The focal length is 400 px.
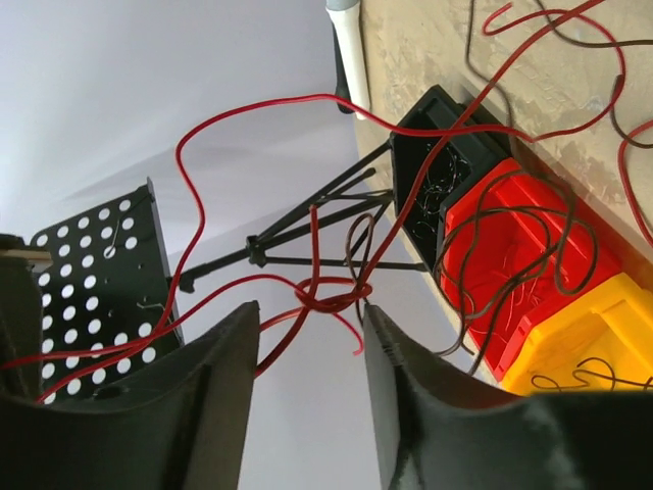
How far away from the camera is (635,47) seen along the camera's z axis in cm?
21.5

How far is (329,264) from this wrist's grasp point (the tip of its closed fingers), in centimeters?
58.5

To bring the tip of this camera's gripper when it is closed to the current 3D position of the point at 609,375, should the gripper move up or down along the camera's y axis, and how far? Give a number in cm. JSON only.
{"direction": "down", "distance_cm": 8.6}

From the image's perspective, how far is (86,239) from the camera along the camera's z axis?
734 millimetres

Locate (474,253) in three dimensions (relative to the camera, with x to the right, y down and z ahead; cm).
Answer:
(14.5, 0.6, 40.4)

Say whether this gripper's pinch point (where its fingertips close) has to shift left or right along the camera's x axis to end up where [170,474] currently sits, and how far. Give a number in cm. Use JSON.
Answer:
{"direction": "left", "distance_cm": 1.8}

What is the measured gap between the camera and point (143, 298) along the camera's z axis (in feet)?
2.171

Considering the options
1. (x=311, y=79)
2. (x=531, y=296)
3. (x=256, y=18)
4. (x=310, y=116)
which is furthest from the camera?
(x=310, y=116)

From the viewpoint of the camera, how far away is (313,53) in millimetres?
765

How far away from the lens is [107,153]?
31.11 inches

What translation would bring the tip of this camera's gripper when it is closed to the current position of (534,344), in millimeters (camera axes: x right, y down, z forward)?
(155, 46, 140)

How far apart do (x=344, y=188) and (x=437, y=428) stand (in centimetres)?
77.8

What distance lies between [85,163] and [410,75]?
2.182 feet

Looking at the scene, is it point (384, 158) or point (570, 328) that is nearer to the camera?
point (570, 328)

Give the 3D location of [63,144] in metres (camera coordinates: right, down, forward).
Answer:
(-0.512, -0.197, 0.748)

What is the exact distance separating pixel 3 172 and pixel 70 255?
21.9cm

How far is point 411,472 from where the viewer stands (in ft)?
0.224

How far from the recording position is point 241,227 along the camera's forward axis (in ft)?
3.544

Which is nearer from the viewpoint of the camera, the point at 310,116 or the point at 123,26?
the point at 123,26

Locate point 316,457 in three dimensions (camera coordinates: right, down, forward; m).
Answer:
(-0.030, 0.383, 0.722)

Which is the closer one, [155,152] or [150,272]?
[150,272]

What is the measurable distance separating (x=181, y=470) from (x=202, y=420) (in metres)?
0.011

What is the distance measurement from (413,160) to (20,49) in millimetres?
636

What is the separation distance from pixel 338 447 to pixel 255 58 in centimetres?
73.5

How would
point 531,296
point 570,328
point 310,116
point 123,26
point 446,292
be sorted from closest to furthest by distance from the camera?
point 570,328, point 531,296, point 446,292, point 123,26, point 310,116

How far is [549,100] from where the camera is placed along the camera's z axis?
29.0cm

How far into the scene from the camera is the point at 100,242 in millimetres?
725
